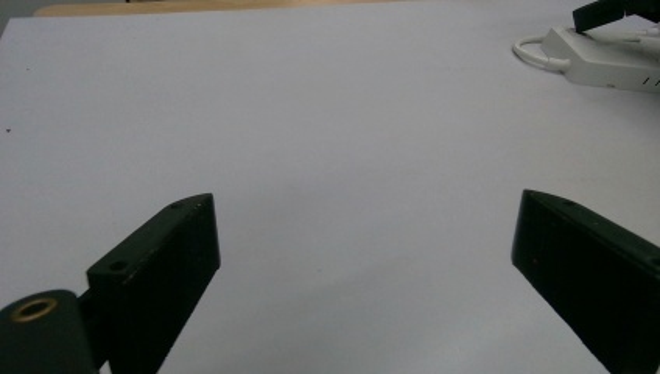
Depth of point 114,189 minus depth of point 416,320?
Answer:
3.7 centimeters.
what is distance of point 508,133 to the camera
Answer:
26.7 centimeters.
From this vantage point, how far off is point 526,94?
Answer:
31.5 centimeters.
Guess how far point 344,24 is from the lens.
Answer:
38.6 centimeters.
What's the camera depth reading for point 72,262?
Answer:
16.0 centimeters.
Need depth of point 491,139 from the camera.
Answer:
25.9 centimeters.
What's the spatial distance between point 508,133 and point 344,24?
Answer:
22.5 centimeters.
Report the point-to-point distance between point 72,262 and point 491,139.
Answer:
27.6 centimeters.
